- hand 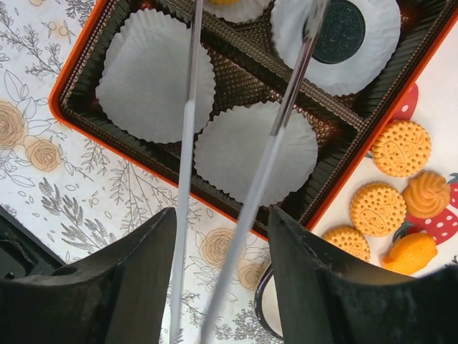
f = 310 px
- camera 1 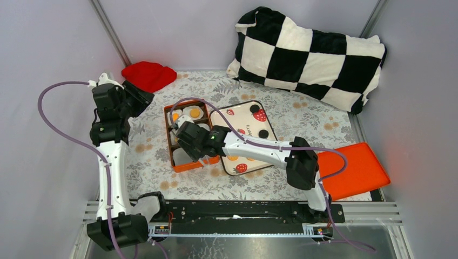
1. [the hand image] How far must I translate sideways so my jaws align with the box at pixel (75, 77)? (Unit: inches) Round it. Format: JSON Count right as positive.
{"right_in": -4}
